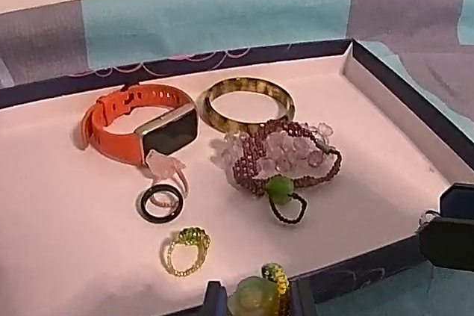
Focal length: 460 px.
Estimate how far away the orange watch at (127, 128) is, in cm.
28.0
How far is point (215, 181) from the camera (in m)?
0.256
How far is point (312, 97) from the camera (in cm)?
33.2
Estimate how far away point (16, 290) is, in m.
0.189
